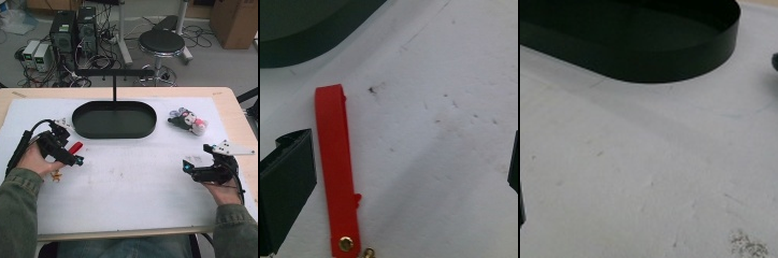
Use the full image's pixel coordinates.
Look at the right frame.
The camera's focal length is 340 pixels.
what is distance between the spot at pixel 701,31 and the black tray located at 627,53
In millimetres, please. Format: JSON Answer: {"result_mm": 110}
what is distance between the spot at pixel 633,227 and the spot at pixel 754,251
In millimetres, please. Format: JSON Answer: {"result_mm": 62}
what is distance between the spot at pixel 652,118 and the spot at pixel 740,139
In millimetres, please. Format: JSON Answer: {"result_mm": 64}
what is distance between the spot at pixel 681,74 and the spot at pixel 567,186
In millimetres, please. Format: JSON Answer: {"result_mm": 132}
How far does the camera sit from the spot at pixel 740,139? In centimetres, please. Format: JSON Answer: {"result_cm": 22.4}
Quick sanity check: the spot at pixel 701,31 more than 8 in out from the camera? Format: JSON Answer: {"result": true}
